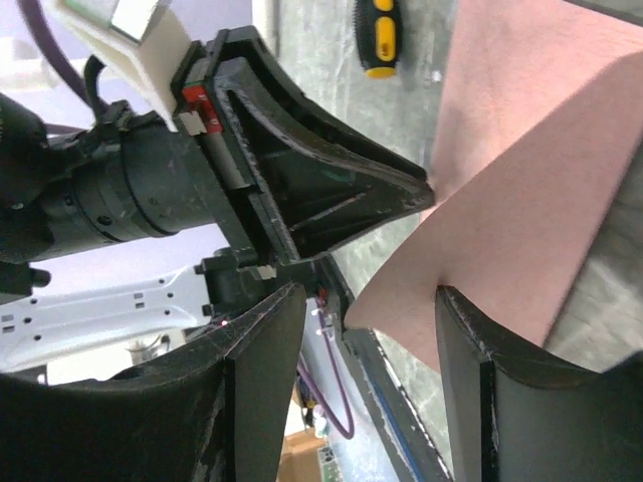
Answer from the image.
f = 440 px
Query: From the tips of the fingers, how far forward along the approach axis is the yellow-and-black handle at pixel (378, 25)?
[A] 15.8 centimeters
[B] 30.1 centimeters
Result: A
